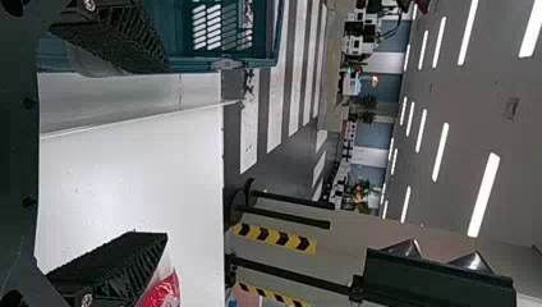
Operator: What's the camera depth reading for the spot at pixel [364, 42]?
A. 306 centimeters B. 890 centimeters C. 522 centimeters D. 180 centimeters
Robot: B.
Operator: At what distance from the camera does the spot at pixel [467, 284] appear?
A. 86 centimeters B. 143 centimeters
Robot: B.
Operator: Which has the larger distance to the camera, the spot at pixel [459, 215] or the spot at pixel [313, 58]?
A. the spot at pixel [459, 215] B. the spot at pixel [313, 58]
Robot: B.
